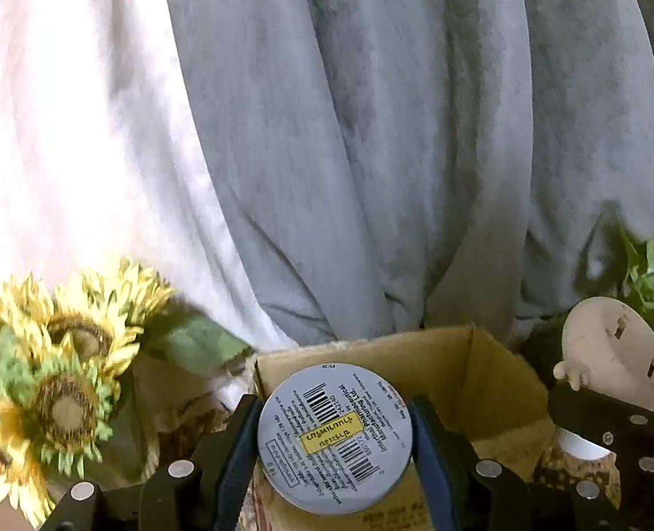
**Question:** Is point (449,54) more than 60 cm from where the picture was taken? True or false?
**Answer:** False

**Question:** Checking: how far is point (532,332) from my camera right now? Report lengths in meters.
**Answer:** It's roughly 0.446 m from the lens.

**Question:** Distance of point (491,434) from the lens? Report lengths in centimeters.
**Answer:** Somewhere near 30.6 cm.

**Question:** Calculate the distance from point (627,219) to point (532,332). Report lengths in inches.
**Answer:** Somewhere around 9.0 in.

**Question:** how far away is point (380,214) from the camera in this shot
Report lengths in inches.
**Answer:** Around 13.0 in.

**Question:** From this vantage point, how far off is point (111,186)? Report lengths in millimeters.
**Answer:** Maybe 278 mm.

